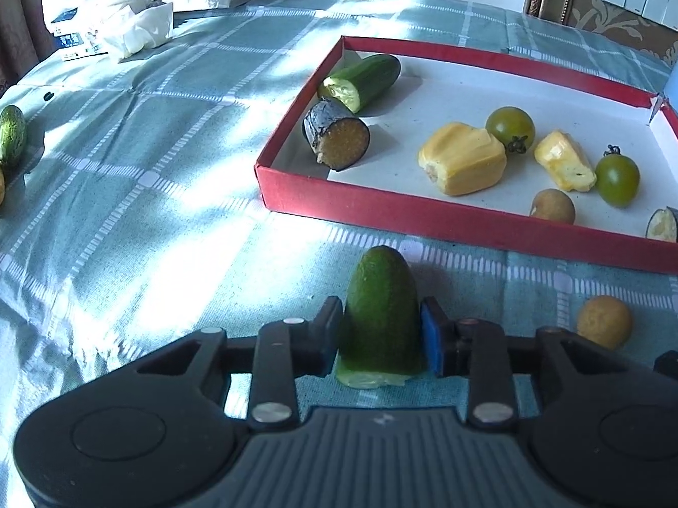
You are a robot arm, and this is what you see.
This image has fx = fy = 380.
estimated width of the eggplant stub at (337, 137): 4.4 centimetres
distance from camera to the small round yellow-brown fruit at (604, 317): 15.4 centimetres
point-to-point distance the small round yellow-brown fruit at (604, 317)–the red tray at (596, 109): 23.3 centimetres
